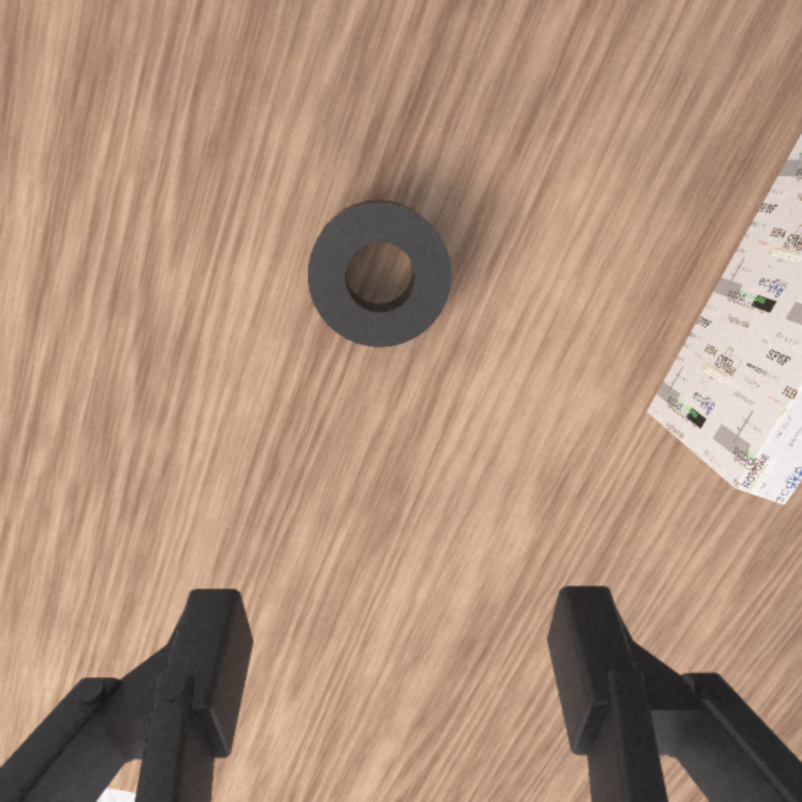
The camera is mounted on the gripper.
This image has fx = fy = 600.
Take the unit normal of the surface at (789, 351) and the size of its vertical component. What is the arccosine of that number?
~90°

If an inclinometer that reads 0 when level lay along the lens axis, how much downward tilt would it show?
~68°

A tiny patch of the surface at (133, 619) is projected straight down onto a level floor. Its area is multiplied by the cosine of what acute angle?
~0°

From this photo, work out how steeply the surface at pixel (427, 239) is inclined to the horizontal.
~0°

